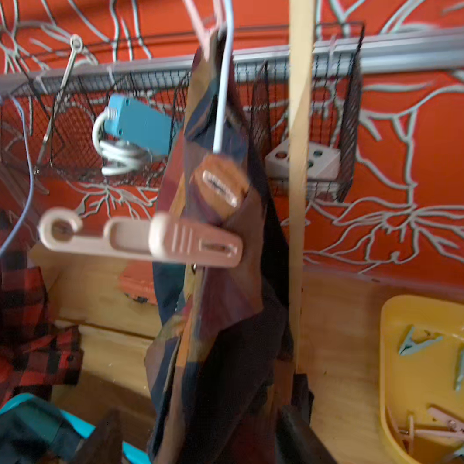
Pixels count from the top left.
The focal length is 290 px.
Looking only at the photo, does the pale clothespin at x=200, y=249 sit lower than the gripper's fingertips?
no

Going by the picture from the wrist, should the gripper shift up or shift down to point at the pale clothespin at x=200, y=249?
up

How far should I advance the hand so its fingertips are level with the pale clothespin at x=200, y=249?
0.032 metres

